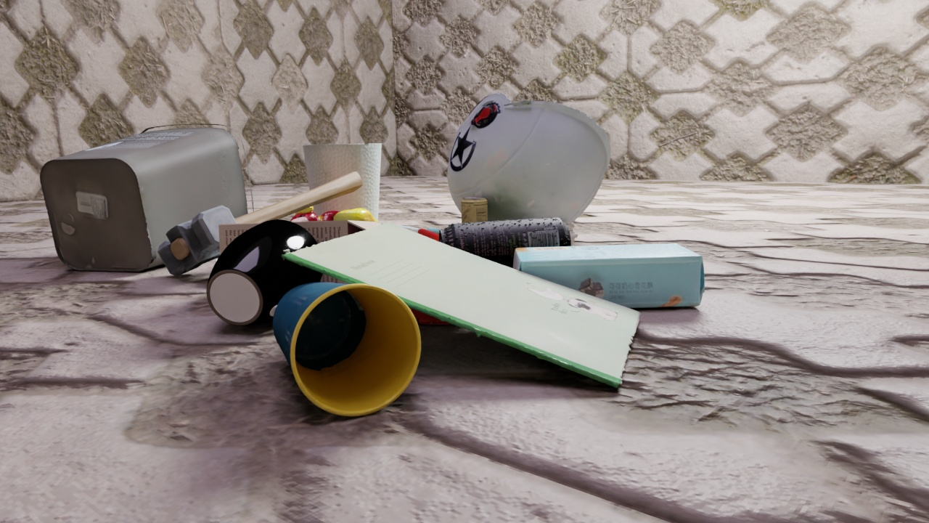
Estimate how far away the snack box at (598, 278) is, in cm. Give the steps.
Edge pixels: (512, 266), (702, 261)
True size ≈ 18.6 cm
Size in pixels = √((702 − 512)² + (266 − 261)²) = 190 px
Focal length ≈ 670 px
Distance from the camera = focal length × true size / size in pixels = 670 × 18.6 / 190 = 65.6 cm
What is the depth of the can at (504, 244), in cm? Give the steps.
Edge pixels: (439, 240), (571, 233)
True size ≈ 14.1 cm
Size in pixels = √((571 − 439)² + (240 − 233)²) = 132 px
Distance from the camera = focal length × true size / size in pixels = 670 × 14.1 / 132 = 71.6 cm
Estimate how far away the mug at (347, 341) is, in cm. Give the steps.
Edge pixels: (274, 336), (420, 336)
True size ≈ 9.6 cm
Size in pixels = 420 − 274 = 146 px
Distance from the camera = focal length × true size / size in pixels = 670 × 9.6 / 146 = 44.1 cm
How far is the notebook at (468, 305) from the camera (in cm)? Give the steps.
Edge pixels: (285, 255), (621, 384)
True size ≈ 28.7 cm
Size in pixels = √((621 − 285)² + (384 − 255)²) = 360 px
Distance from the camera = focal length × true size / size in pixels = 670 × 28.7 / 360 = 53.4 cm
